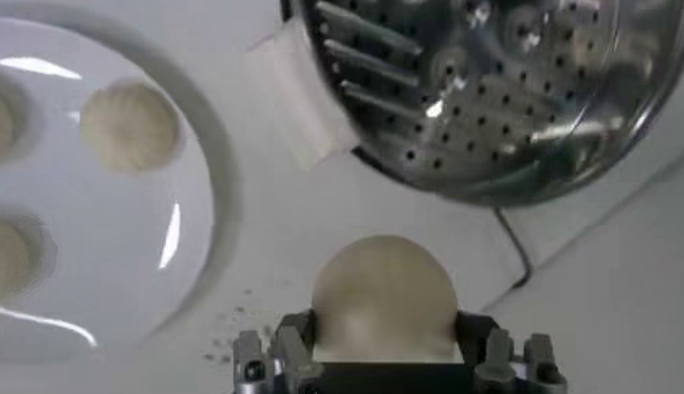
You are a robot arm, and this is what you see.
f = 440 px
estimated 3D distance, the surface at 559,7 to the surface at 101,45: 39.9 centimeters
the surface at 101,45 depth estimate: 41.4 centimeters
lens-to-surface at 476,177 distance: 36.5 centimeters
the surface at 559,7 camera depth: 35.7 centimeters
lens-to-surface at 266,157 distance: 48.7 centimeters
the surface at 657,382/the surface at 147,224 farther from lens: The surface at 657,382
